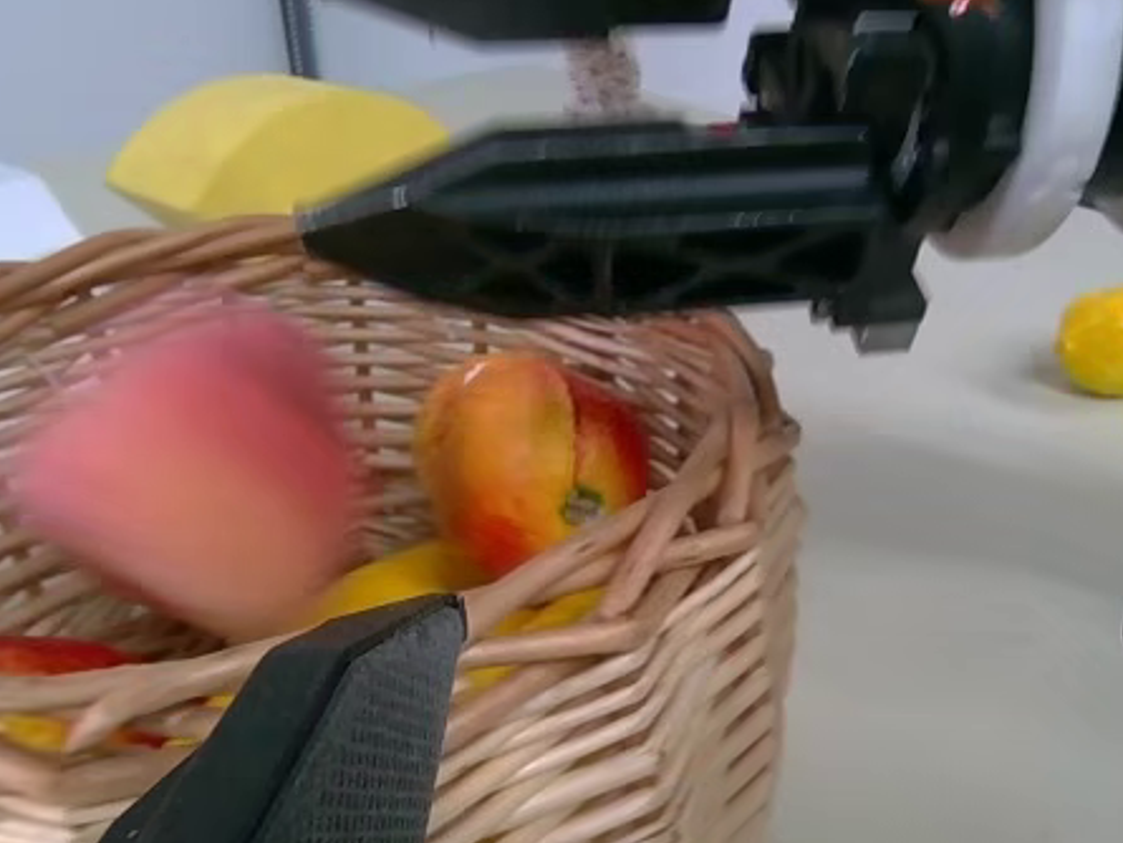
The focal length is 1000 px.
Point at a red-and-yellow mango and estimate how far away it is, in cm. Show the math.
Location: (528, 455)
Edge pixels: (427, 500), (611, 396)
Size in pixels = √((611 − 427)² + (500 − 396)²) = 211 px
Physical size ≈ 4.9 cm
Distance = focal length × physical size ÷ size in pixels = 1000 × 4.9 ÷ 211 = 23.2 cm
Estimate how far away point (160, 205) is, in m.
0.38
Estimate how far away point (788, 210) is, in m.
0.13
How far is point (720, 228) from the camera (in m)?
0.13
